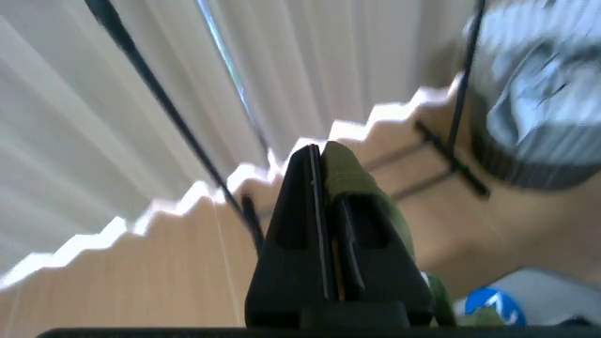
Q1. What distance is the spot at (537, 202) from the camera at? A rough figure will do.
A1. 36 in

Q2. What's the distance to the spot at (476, 150) from the camera position? A rough figure will do.
A2. 40 in

Q3. Where along the depth axis is the spot at (193, 52), counting from the camera? A rough figure will do.
A3. 33 in

Q4. the camera and the spot at (471, 207) more than 30 in apart?
A4. yes

Q5. Estimate how far the spot at (471, 207) lies from the spot at (210, 115) in the physical scene. A rough figure will do.
A5. 35 in

